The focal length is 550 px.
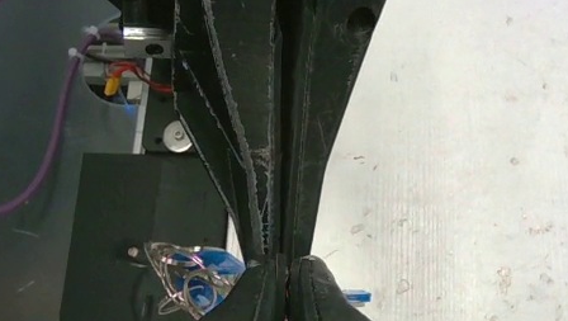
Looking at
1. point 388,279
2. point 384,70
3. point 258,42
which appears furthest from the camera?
point 384,70

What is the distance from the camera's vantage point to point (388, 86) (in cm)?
49.4

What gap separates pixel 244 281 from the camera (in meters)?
0.119

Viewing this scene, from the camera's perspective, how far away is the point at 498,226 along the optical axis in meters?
0.442

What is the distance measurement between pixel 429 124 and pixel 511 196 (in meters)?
0.091

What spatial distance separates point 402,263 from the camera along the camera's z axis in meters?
0.439

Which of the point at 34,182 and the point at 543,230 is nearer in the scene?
the point at 543,230

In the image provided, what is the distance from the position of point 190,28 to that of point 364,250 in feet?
1.048

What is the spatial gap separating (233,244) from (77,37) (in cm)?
25.7

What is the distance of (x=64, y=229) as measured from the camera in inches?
18.63

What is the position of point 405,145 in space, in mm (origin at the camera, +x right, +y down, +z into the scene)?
(105, -13, 474)

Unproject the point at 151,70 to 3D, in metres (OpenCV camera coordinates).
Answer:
(-0.117, -0.079, 0.499)

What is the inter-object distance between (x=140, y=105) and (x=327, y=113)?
38.9 cm

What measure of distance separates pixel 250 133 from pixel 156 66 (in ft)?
1.240

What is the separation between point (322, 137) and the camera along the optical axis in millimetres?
148

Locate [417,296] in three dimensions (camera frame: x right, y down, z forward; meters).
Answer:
(0.107, 0.108, 0.429)

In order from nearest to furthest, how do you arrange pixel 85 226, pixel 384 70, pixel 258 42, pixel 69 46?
pixel 258 42 → pixel 85 226 → pixel 384 70 → pixel 69 46

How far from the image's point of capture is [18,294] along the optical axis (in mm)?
457

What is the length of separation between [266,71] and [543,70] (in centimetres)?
42.3

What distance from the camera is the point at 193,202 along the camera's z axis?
46.8cm

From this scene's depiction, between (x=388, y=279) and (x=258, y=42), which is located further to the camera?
(x=388, y=279)

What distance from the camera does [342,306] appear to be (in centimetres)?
10.3

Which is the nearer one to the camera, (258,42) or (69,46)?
(258,42)
